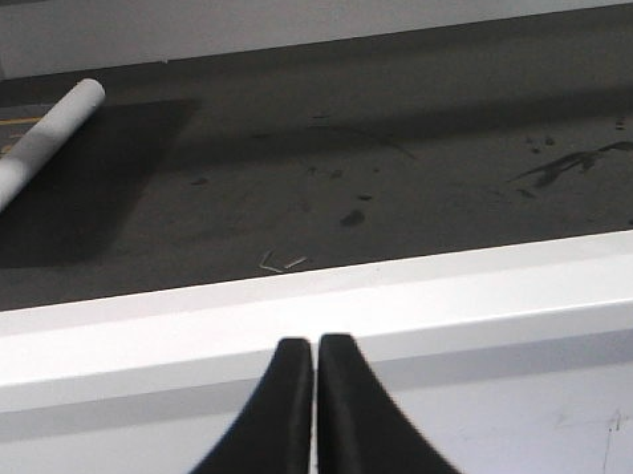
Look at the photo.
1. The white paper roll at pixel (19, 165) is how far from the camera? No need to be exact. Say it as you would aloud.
Fifty-nine centimetres
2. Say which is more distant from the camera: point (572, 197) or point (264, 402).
Point (572, 197)
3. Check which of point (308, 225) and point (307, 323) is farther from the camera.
Point (308, 225)
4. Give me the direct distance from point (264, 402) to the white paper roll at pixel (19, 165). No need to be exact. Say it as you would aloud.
Fifty-seven centimetres
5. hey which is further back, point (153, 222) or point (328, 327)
Point (153, 222)
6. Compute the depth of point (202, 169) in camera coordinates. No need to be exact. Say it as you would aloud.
Sixty-two centimetres
